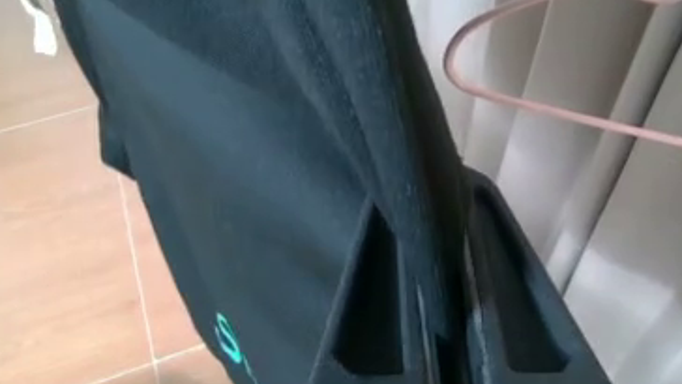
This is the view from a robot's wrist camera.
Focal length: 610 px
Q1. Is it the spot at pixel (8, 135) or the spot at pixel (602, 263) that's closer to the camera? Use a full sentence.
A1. Between the spot at pixel (602, 263) and the spot at pixel (8, 135), the nearer to the camera turns out to be the spot at pixel (602, 263).

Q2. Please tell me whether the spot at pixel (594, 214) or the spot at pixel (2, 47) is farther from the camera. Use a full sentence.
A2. Of the pair the spot at pixel (594, 214) and the spot at pixel (2, 47), the one farther out is the spot at pixel (2, 47).

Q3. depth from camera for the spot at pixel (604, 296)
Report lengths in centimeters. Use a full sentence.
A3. The camera is separated from the spot at pixel (604, 296) by 98.6 cm.

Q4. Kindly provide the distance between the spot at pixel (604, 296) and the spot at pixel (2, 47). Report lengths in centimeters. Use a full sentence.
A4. The Euclidean distance from the spot at pixel (604, 296) to the spot at pixel (2, 47) measures 185.9 cm.

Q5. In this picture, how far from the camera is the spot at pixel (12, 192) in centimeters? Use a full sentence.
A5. Seen from the camera, the spot at pixel (12, 192) lies at a depth of 154.0 cm.

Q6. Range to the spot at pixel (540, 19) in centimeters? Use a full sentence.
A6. The spot at pixel (540, 19) appears at a camera distance of 85.7 cm.

